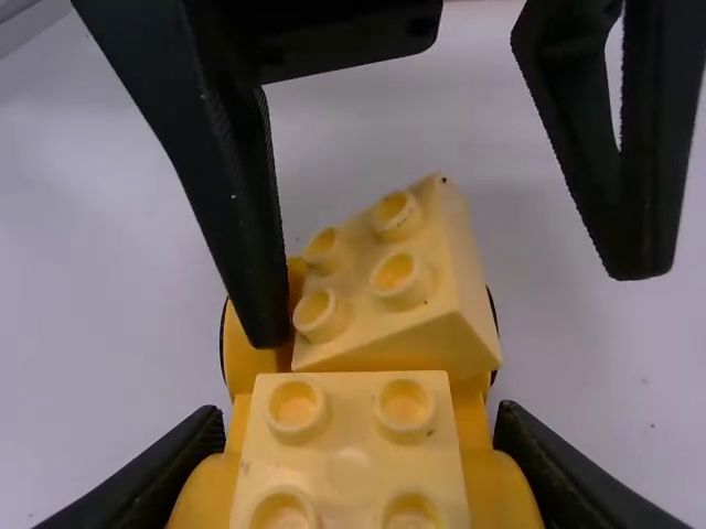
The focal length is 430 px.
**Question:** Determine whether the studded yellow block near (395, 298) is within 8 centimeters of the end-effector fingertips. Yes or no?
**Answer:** Yes

